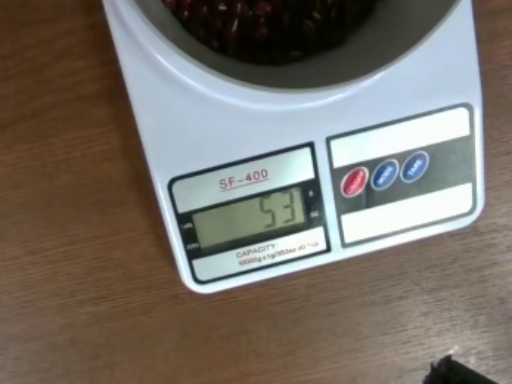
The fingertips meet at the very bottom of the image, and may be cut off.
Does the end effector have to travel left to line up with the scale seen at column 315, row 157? No
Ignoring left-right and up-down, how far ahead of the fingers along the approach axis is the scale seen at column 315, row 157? 0.136 m
